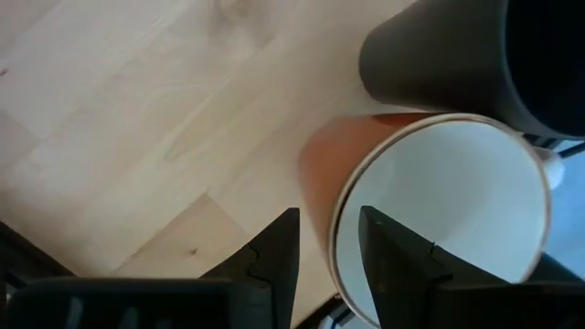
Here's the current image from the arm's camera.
Which way should the gripper drift, left or right, to bump into the black mug at x=439, y=55?
Right.
Is the strip of image to the left of the black mug at x=439, y=55 wider than the strip to its right?
Yes.
To move the white mug at x=449, y=210 closer to the middle of the picture, which way would it have to go, right or left?
Left.
Picture a shutter sliding down over the image from the top. Which gets covered first: the black mug at x=439, y=55 or the white mug at x=449, y=210?
The black mug.
